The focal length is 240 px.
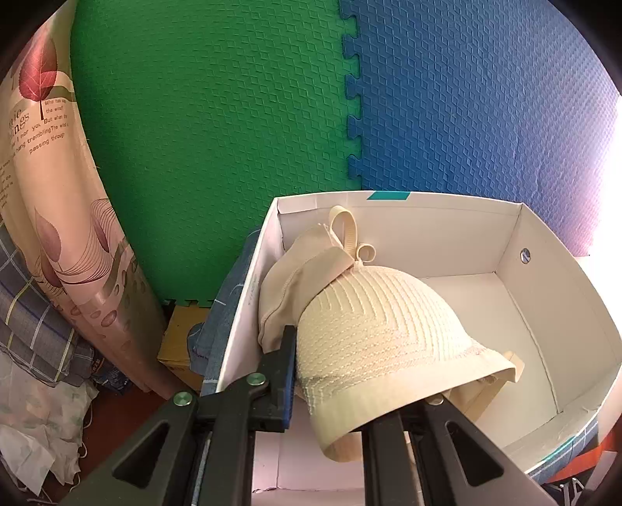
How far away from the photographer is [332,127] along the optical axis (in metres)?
0.345

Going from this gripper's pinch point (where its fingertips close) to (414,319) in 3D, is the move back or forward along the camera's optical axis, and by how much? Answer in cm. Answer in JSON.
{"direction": "back", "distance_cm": 4.3}

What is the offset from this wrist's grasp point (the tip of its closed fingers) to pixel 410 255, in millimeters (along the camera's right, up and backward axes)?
(114, 49, -117)

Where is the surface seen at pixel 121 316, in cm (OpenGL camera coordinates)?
(-38.6, -9.9, -37.5)

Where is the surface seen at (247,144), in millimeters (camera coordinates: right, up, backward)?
(-105, 212, -364)

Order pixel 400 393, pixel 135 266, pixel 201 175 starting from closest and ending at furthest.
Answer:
pixel 400 393 < pixel 201 175 < pixel 135 266

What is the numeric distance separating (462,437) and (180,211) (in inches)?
20.92

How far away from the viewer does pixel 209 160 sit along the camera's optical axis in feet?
1.238

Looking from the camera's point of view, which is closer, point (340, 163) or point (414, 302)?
point (414, 302)

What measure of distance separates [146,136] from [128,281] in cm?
31.6

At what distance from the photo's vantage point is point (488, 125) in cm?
30.2

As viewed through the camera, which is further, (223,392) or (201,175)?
(201,175)

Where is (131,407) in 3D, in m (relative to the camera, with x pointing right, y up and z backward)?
(-0.620, -0.491, -0.558)

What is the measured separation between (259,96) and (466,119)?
0.374 m

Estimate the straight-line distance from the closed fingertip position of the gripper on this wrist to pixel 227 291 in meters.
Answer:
0.356

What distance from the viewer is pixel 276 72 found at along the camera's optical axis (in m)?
0.281

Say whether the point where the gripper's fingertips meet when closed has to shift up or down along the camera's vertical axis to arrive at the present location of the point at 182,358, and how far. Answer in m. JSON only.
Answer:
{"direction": "down", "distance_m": 0.184}

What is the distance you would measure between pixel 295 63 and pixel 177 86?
0.206 meters

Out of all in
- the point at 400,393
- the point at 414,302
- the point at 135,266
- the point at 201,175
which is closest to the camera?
the point at 400,393

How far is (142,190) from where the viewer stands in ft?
1.310

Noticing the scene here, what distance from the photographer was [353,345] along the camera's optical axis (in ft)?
0.276

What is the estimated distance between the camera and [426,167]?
0.378 metres

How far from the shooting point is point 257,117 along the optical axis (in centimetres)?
33.1

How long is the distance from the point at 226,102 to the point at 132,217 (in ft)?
1.120

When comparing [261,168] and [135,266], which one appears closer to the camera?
[261,168]

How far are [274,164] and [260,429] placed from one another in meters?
0.401

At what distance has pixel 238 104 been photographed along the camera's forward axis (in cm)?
31.6
